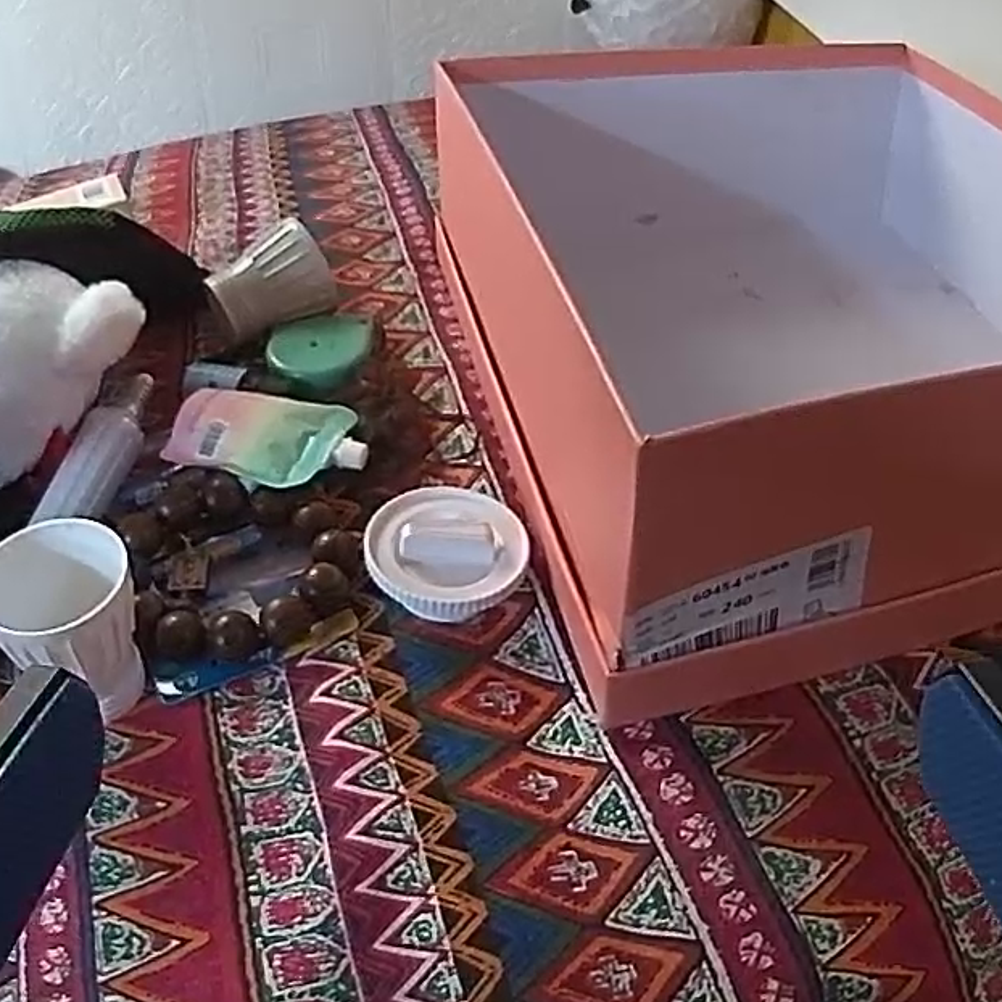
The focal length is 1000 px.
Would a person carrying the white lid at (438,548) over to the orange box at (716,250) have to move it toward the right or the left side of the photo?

Right

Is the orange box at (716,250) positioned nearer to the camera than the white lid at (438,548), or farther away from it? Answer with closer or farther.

Farther

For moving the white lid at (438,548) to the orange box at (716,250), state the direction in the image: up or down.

Up

